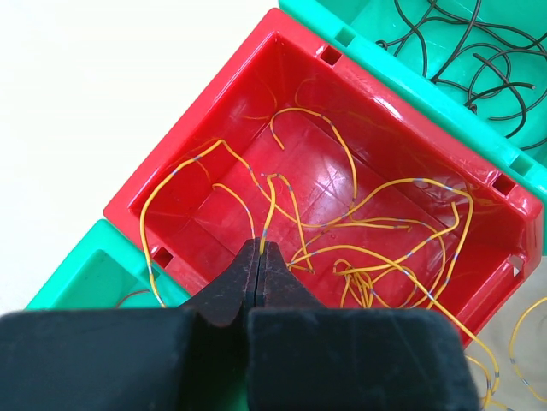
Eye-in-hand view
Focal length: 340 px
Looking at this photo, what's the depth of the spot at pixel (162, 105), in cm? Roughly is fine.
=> 23
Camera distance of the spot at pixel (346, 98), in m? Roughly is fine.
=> 0.15
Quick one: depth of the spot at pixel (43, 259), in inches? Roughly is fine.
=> 9
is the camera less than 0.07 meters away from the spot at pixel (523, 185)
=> no
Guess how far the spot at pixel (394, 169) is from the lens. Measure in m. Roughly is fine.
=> 0.18
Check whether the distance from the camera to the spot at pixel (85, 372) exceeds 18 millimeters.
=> yes
